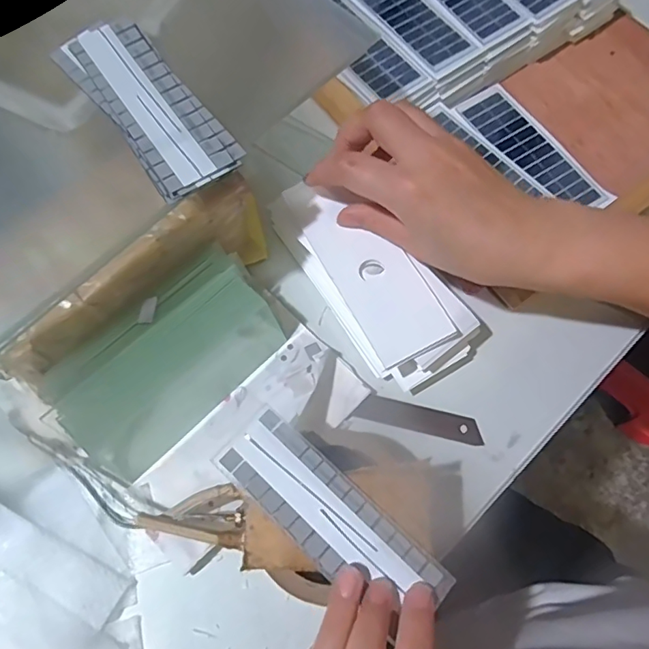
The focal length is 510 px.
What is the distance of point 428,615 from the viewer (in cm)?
23.6

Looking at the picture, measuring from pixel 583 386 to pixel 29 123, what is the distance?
0.389 meters

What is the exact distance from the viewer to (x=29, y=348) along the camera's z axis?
10.89 inches

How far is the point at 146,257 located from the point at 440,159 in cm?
17.9

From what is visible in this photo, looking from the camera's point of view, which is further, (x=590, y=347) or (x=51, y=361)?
(x=590, y=347)

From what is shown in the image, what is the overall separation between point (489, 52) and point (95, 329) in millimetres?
375

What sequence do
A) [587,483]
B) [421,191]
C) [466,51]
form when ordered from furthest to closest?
[587,483] > [466,51] > [421,191]

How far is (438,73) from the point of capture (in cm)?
40.5

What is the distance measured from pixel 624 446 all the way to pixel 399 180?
1.071m

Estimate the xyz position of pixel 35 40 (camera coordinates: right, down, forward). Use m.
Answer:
(-0.183, -0.180, 0.321)

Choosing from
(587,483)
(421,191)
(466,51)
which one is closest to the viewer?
(421,191)

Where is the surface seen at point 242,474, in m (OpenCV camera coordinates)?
(-0.044, 0.081, 0.273)

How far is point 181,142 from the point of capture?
10.81 inches

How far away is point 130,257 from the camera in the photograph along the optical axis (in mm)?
293

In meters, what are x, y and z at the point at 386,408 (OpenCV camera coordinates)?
(0.042, 0.057, 0.343)

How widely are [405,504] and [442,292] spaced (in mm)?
137

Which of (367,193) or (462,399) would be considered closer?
(367,193)

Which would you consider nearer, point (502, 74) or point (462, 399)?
point (462, 399)

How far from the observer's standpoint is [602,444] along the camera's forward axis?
1.102 metres

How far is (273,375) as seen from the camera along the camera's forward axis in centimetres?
34.5

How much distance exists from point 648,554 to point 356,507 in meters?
1.033

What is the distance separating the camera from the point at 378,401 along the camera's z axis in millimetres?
344

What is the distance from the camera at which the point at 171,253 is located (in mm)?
309
